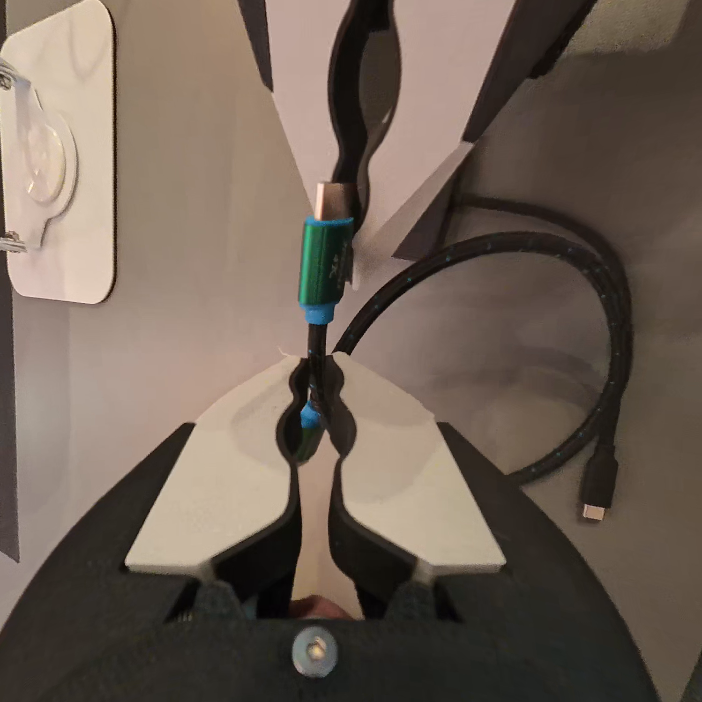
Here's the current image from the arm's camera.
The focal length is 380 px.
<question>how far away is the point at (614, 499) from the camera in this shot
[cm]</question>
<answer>17.7</answer>
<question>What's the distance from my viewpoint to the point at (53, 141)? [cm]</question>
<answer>31.4</answer>
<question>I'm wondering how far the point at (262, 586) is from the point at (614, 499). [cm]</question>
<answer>17.7</answer>
